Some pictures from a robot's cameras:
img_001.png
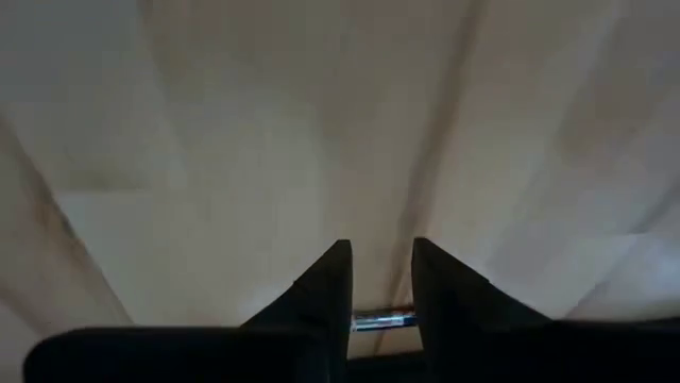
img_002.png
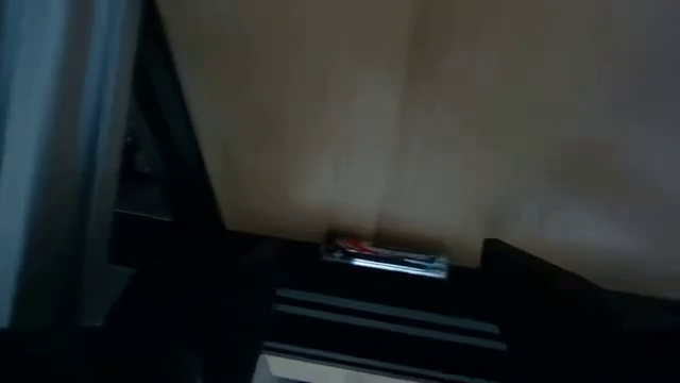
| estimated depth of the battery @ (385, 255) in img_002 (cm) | 12.4 |
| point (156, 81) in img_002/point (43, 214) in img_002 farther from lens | point (156, 81) in img_002 |
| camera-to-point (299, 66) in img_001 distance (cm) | 10.2 |
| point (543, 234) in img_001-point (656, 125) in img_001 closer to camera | point (656, 125) in img_001 |
